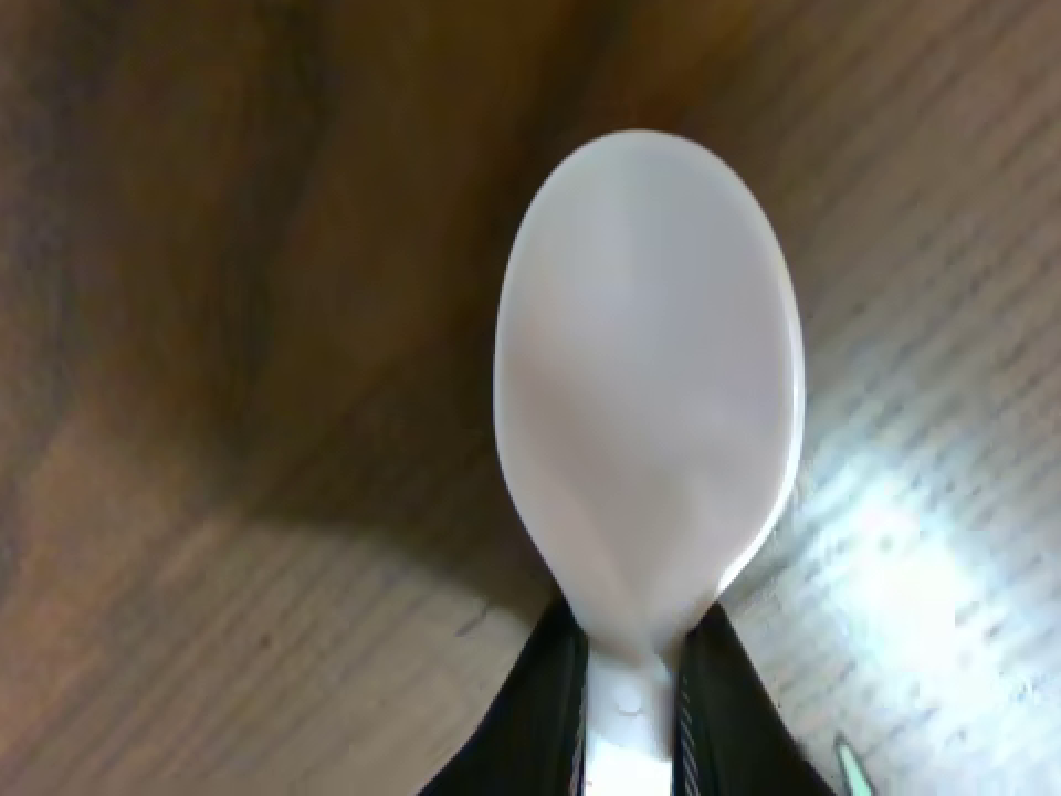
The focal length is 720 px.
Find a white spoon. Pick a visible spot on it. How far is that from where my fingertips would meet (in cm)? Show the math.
Where the fingertips would meet: pixel (628, 658), depth: about 9.5 cm
White spoon: pixel (648, 346), depth: about 7.5 cm
Forward = object depth - fingertip depth = 7.5 - 9.5 = -2.0 cm
Right of the fingertips: about 0.2 cm
Down from the fingertips: about -4.0 cm
Straight-line distance = sqrt(forward^2 + right^2 + down^2) = sqrt((-2.0)^2 + 0.2^2 + (-4.0)^2) = 4.5 cm
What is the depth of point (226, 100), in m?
0.07
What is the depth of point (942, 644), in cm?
9.6
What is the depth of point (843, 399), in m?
0.08
